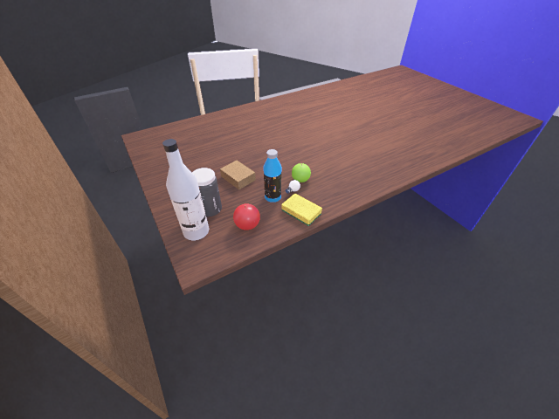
* **closest to lens, the box at pixel [238, 175] or the jar at pixel [209, 190]:** jar
* **closest to lens, the point at [309, 335] or the point at [199, 180]:** point at [199, 180]
* **closest to lens, the point at [238, 141] or the sponge at pixel [301, 209]:** sponge at pixel [301, 209]
